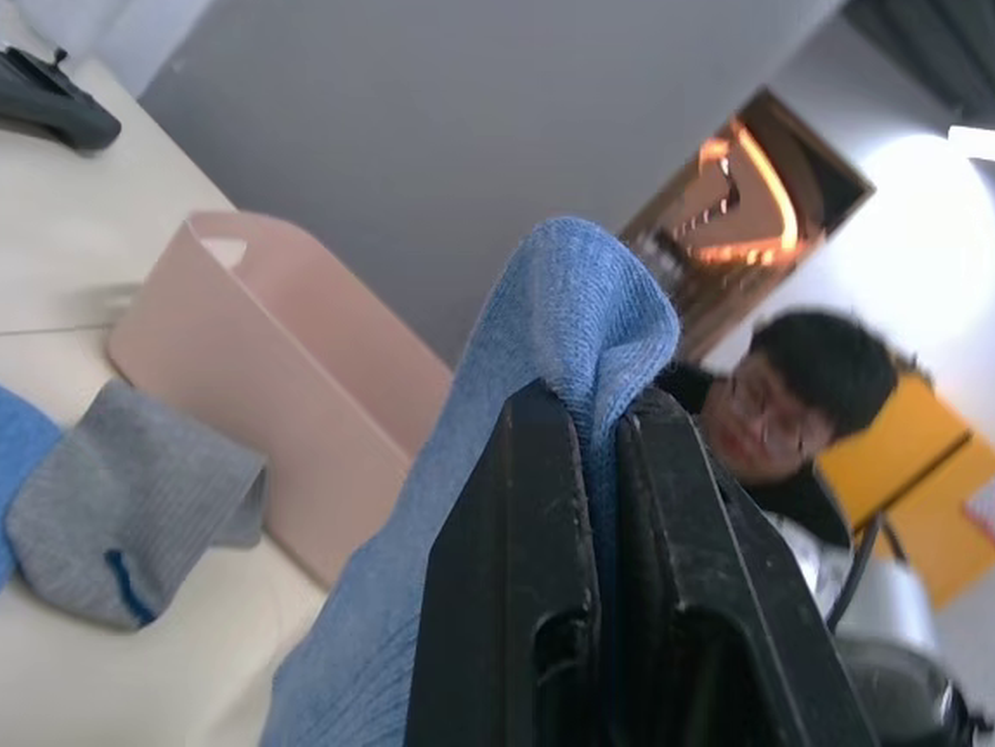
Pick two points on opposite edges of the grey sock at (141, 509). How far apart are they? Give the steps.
Real size ≈ 9.2 cm
Edges: (84, 616), (190, 419)
Size in the image = sqrt((190 - 84)^2 + (616 - 419)^2) = 224 px
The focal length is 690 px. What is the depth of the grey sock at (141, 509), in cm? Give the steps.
Distance from the camera = focal length * real size / size in the image = 690 * 9.2 / 224 = 28.3 cm
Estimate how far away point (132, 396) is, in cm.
31.4
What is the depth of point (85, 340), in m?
0.392
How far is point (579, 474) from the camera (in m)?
0.068
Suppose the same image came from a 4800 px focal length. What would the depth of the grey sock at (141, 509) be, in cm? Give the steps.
Distance from the camera = focal length * real size / size in the image = 4800 * 9.2 / 224 = 197.1 cm
